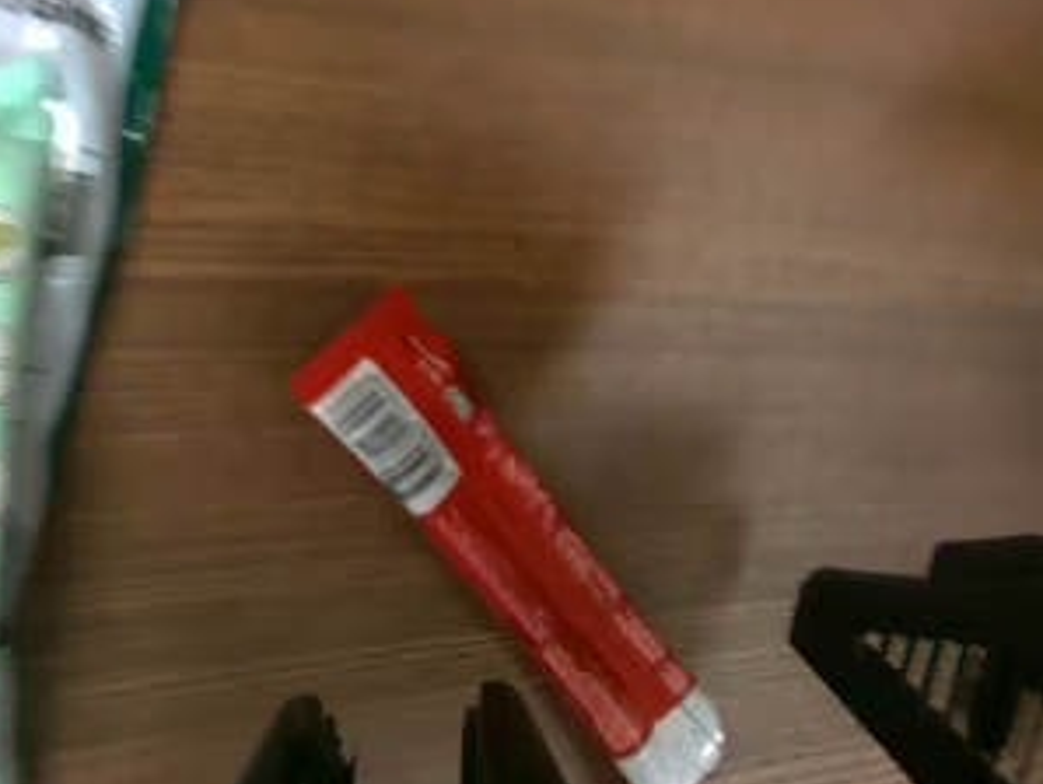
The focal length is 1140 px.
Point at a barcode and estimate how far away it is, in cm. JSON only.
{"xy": [369, 414], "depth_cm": 23.2}
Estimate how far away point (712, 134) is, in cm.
27.2
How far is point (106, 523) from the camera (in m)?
0.22
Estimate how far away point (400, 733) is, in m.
0.25
